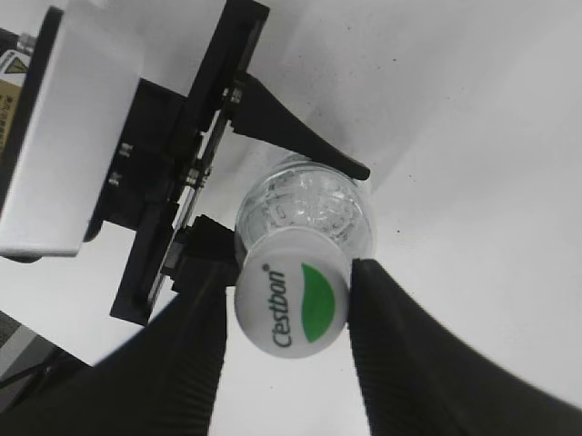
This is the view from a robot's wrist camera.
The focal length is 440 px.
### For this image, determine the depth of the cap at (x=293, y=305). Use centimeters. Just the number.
11.3

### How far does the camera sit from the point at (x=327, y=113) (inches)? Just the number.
10.9

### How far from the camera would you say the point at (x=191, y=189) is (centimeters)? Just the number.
20.7

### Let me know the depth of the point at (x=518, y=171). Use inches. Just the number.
10.6

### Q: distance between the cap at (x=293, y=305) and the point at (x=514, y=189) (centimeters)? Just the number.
21.1

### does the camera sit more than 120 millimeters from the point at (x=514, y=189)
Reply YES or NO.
YES.

